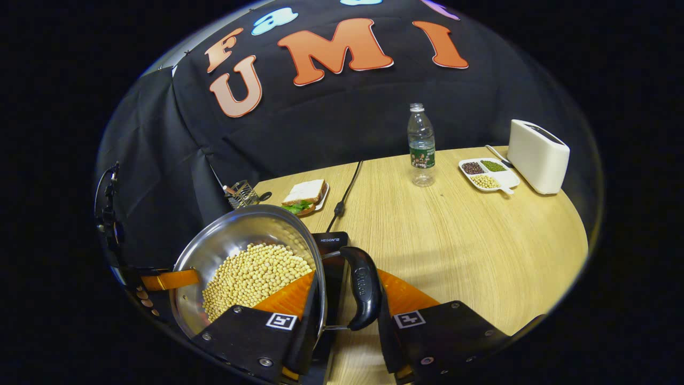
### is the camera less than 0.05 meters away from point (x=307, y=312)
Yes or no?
no

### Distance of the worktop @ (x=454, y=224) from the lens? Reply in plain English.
It's 0.278 meters away.

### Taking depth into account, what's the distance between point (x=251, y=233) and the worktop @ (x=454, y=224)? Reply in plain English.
About 0.356 meters.

